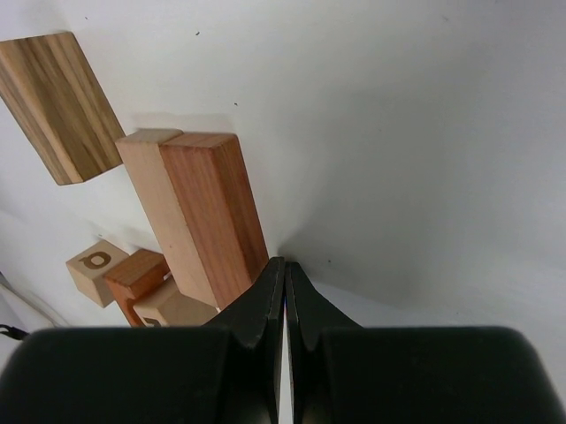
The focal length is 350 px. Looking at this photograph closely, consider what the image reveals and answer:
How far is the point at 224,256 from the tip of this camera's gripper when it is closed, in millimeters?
25

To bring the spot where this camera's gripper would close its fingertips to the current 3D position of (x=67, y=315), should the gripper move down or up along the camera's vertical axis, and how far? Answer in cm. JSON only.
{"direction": "down", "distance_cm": 11.2}

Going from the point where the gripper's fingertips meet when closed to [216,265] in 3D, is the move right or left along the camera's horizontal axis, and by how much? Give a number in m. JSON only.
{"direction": "left", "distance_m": 0.030}

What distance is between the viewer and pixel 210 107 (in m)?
0.127

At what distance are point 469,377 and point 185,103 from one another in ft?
0.430

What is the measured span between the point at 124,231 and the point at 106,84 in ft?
0.337

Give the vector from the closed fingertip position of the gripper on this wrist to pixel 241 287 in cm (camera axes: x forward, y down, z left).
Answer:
(0.3, 1.0, 1.8)

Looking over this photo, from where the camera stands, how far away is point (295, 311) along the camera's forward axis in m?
0.087

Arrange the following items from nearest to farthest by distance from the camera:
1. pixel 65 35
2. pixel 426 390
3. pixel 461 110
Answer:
pixel 426 390 < pixel 461 110 < pixel 65 35

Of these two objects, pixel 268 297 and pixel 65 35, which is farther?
pixel 65 35

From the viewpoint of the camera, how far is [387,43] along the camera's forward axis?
0.278 feet

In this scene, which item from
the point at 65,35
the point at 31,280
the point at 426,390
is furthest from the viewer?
the point at 31,280

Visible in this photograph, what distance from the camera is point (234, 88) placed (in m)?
0.117

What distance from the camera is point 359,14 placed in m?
0.085

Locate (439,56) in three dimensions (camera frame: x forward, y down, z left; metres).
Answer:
(0.080, -0.037, -0.035)

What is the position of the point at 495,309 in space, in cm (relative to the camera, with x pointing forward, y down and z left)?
(10.6, 2.9, -6.3)

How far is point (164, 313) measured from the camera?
18.8cm

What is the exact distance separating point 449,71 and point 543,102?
0.021 meters

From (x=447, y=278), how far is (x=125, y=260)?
186 millimetres

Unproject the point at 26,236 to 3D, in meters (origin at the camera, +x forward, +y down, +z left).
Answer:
(0.367, 0.021, 0.280)

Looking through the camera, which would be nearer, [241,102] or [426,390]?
[426,390]

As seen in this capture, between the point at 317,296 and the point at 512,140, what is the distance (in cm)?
6.2

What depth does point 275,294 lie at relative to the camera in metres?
0.100

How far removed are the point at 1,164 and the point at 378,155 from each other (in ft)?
1.082

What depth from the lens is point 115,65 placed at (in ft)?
0.477

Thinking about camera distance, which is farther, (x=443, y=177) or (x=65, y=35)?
(x=65, y=35)

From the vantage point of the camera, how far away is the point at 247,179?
13.5 centimetres
